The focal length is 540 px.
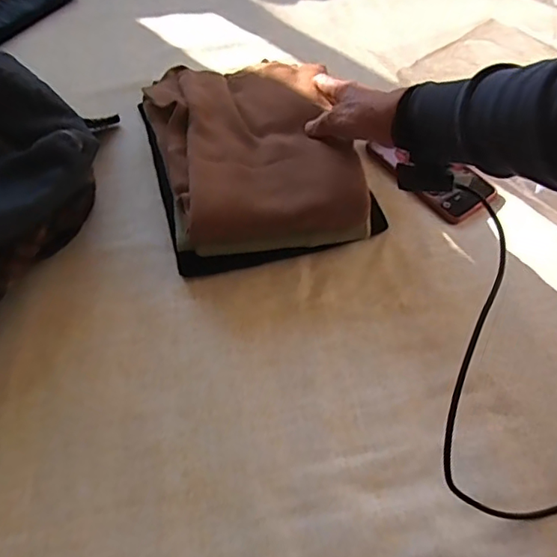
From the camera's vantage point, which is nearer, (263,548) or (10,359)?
(263,548)

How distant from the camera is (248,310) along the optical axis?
59.0cm

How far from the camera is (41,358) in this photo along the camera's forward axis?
539 millimetres

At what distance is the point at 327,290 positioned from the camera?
0.606 metres

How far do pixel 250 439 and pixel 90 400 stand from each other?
156mm

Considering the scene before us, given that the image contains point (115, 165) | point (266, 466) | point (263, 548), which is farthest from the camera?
point (115, 165)

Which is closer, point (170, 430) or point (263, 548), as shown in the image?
point (263, 548)

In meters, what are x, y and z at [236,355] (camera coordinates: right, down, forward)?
(-0.043, 0.080, 0.557)

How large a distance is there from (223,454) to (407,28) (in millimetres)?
702

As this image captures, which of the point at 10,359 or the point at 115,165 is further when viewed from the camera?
the point at 115,165

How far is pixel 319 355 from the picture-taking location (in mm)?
558

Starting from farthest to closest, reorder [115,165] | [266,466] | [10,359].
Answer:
[115,165] > [10,359] > [266,466]

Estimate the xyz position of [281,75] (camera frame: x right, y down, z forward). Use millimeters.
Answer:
(3, -263, 704)

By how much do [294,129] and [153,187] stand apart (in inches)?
7.44

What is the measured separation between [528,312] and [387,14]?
557mm

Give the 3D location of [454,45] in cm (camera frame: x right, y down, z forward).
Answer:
(26.1, -34.7, 80.8)

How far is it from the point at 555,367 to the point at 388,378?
0.162 m

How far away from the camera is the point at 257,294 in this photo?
1.973 ft

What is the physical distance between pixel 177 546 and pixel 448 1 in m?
0.885

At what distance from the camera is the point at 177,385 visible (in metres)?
0.531

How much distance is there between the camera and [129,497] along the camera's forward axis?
0.466m

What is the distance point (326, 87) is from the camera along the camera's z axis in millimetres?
650

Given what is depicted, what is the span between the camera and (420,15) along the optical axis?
86.9 centimetres
